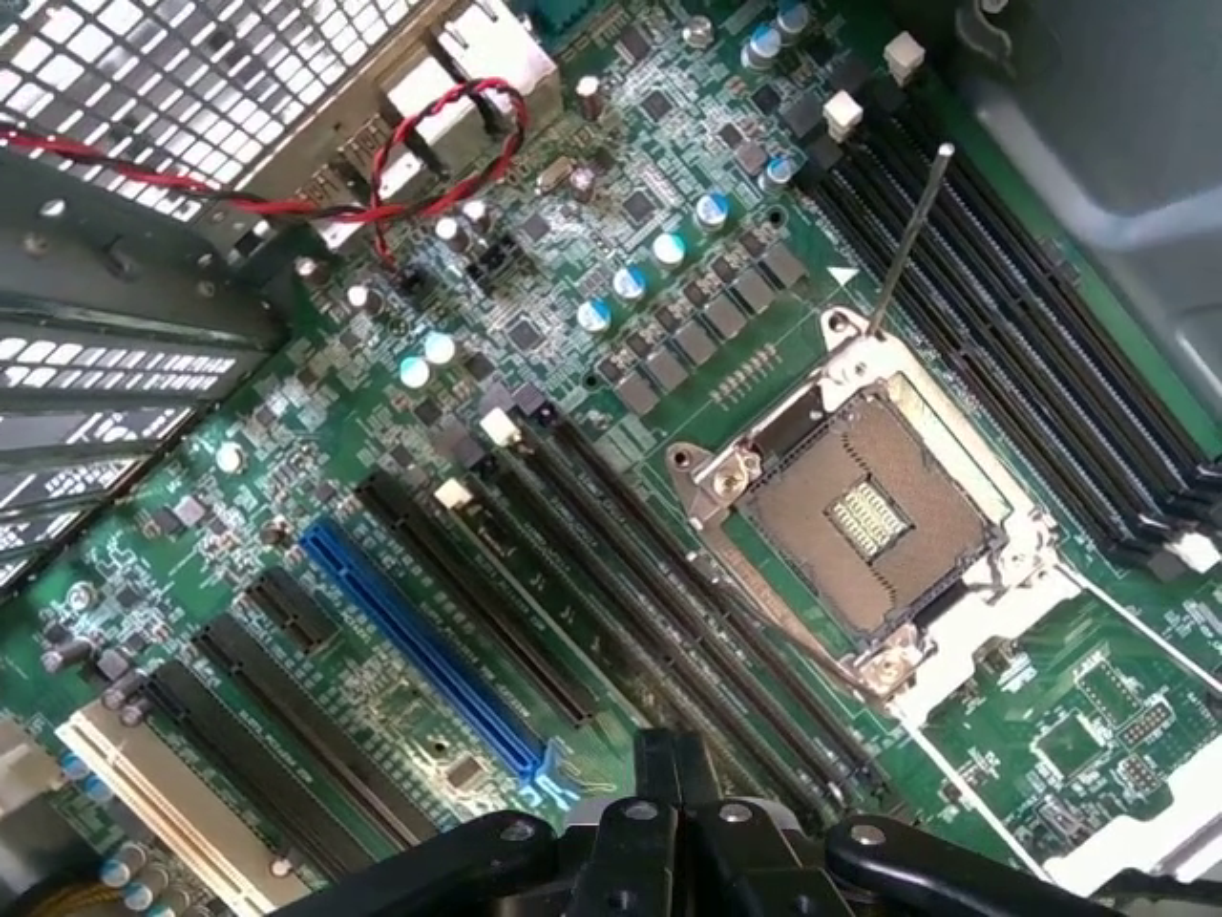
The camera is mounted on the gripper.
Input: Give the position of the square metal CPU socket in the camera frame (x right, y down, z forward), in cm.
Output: (7.0, 1.1, 21.1)
